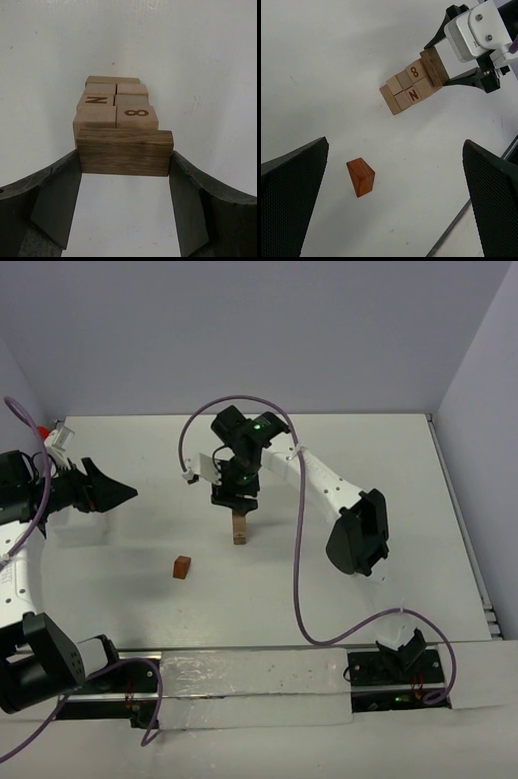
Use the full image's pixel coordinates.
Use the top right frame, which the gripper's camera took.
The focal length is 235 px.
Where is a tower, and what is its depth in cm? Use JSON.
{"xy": [413, 85], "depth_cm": 40.0}
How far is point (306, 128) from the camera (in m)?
0.357
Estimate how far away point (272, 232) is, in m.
0.088
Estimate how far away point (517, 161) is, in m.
0.673
